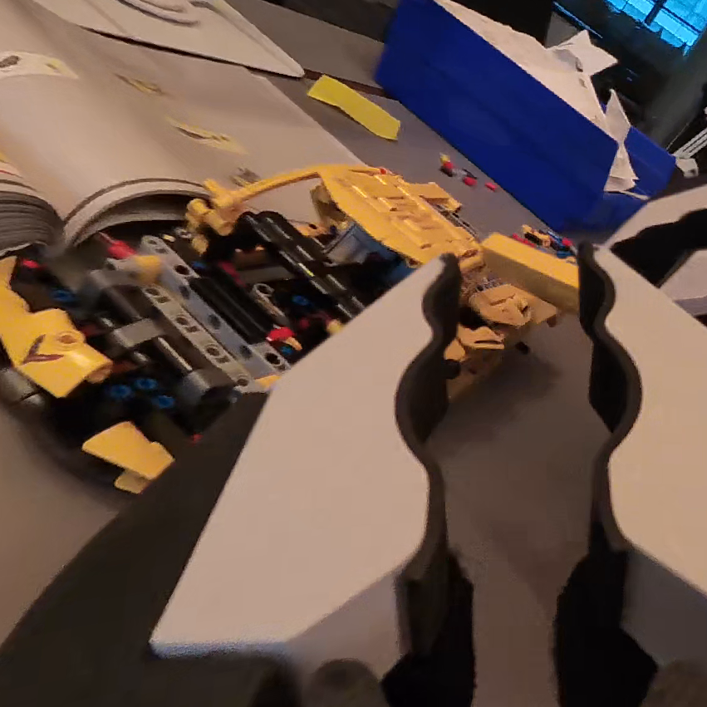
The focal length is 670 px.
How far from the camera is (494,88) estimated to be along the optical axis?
23.74 inches

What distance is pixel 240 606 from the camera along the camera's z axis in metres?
0.072

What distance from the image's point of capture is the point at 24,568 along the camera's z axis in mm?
189

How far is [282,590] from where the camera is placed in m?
0.073

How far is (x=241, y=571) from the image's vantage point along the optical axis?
0.249 ft

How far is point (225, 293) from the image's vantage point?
251 mm
